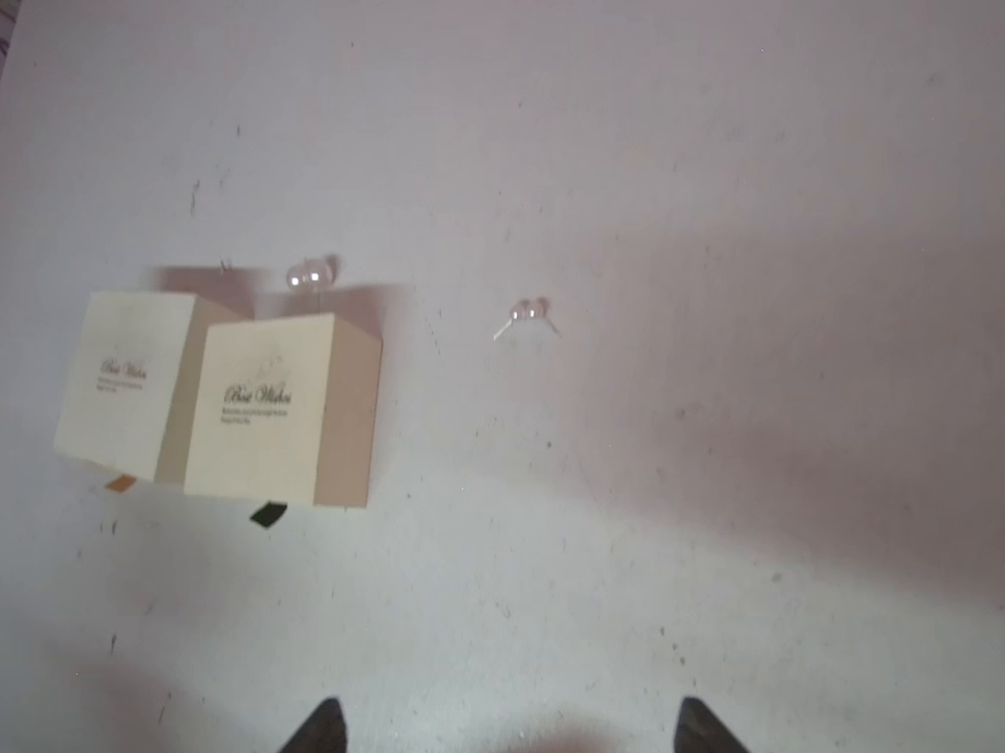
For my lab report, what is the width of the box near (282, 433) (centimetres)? 8.6 centimetres.
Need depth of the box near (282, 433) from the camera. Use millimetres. 220 millimetres.
